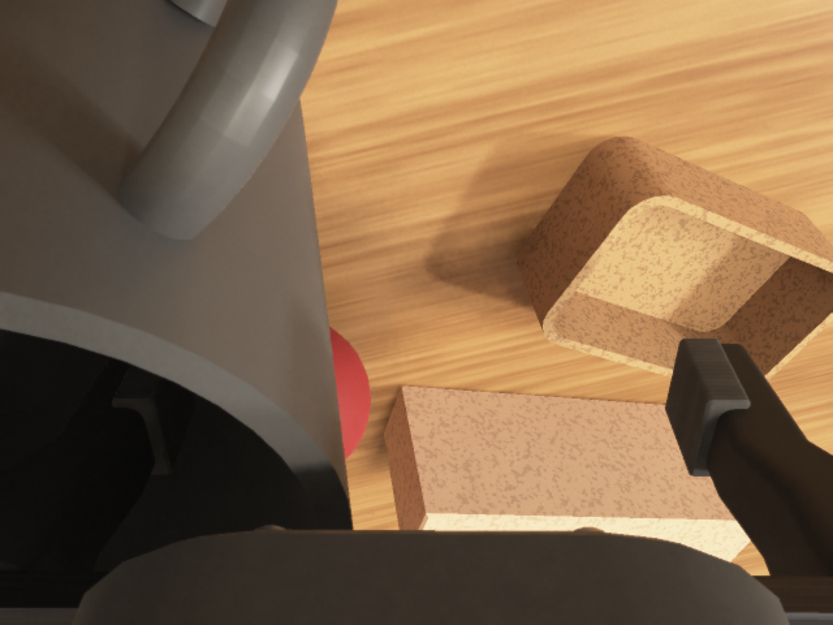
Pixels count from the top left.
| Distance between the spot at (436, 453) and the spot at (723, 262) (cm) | 9.5 |
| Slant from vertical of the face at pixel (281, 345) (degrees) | 0 |
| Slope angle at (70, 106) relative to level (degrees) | 89 |
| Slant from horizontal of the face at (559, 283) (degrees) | 90 |
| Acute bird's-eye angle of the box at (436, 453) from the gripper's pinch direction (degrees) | 16 |
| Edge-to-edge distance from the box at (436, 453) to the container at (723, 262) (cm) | 3.2 |
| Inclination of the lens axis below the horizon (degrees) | 47 |
